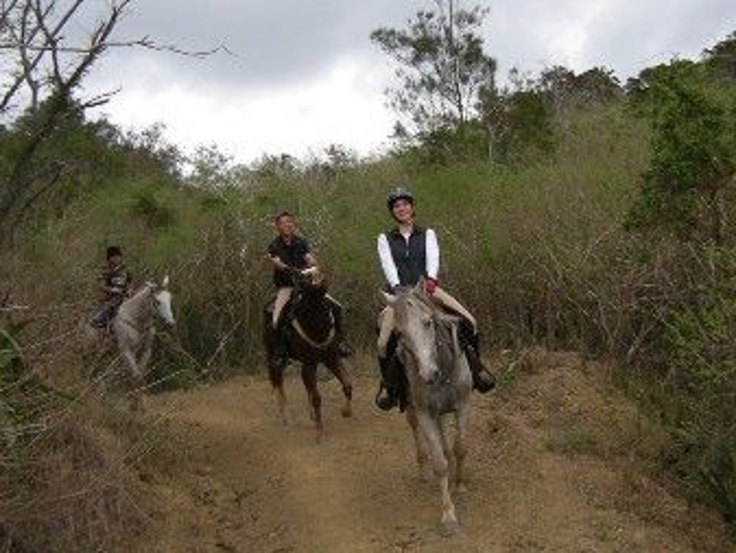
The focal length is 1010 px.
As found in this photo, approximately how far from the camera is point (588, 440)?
9.59m

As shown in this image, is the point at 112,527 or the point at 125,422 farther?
the point at 125,422

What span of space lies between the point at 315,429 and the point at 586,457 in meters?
3.56

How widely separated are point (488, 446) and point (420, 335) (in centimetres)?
231

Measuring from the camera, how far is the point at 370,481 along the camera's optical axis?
386 inches

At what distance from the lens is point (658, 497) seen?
858cm

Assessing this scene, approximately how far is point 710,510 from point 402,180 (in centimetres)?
1111

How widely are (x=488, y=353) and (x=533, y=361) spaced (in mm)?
1670

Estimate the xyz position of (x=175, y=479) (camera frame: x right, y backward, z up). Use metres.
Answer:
(-1.91, -10.26, -2.03)

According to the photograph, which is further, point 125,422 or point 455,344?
point 125,422

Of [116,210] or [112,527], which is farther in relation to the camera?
[116,210]

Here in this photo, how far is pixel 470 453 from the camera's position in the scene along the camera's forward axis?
9.88 m

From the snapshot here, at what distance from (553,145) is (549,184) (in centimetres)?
307

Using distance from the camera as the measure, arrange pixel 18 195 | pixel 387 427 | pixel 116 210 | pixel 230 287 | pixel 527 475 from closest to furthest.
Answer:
pixel 18 195 → pixel 527 475 → pixel 387 427 → pixel 230 287 → pixel 116 210

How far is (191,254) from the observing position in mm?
18379

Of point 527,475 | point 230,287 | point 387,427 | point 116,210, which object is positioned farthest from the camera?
point 116,210

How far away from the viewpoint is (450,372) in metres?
8.42

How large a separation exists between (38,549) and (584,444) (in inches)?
198

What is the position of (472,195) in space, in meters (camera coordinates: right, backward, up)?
(1.67, -15.98, 1.29)

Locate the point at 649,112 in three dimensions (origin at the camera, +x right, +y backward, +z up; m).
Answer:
(2.82, -9.95, 1.64)

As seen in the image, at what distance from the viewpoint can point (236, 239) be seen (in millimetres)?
18253

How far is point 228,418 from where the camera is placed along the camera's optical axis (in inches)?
519

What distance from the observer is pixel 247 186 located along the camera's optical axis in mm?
21264
